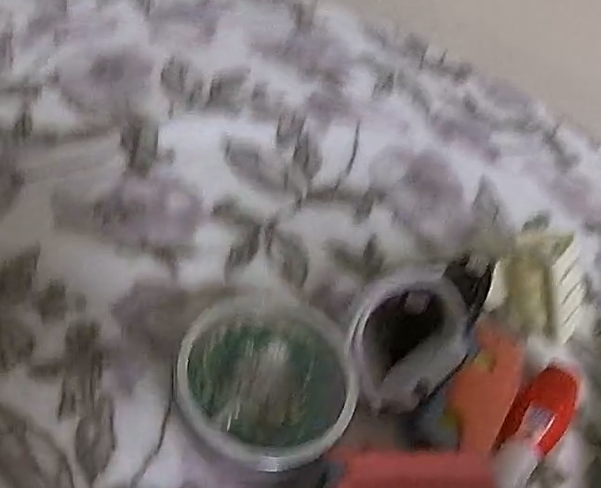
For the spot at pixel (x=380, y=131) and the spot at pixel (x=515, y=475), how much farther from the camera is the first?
Around 13.4 cm
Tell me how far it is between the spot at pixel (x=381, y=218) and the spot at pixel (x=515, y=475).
Around 15.0 cm
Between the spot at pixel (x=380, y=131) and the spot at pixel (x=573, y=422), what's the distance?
Around 20.4 cm
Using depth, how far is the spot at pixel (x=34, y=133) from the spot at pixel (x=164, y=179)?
Around 8.4 cm
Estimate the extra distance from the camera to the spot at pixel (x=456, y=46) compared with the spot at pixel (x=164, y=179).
Around 16.3 cm
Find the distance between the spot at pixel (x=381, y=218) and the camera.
Around 31.3 cm
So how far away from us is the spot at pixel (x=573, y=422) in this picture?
Around 26.7 cm
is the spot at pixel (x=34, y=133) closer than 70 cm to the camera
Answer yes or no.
Yes
